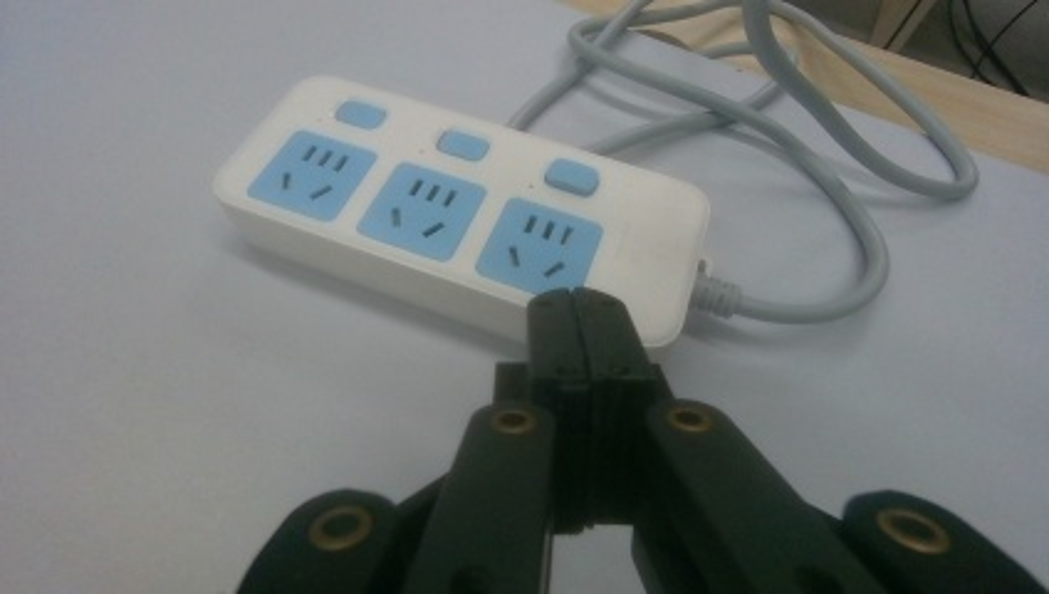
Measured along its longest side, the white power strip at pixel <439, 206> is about 16 centimeters.
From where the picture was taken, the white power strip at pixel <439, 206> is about 18 centimeters away.
